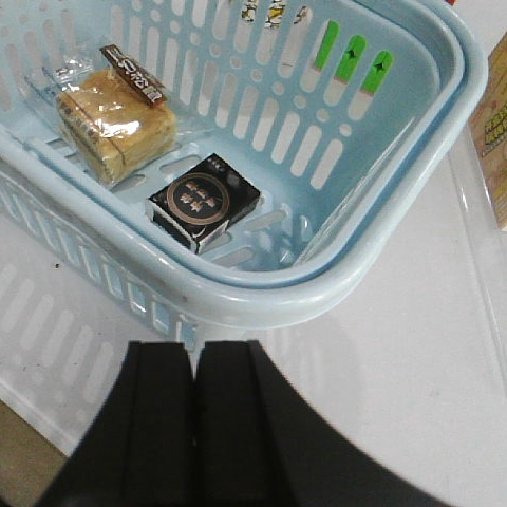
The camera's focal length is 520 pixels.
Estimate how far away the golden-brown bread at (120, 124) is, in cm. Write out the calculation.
Physical span ≈ 8.1 cm
Edge pixels: (90, 76), (143, 162)
Span in the image = √((143 − 90)² + (162 − 76)²) = 101 px
Depth = focal length × physical span ÷ span in the image = 520 × 8.1 ÷ 101 = 41.7 cm
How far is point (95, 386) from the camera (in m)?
0.355
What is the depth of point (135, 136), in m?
0.399
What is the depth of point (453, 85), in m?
0.260
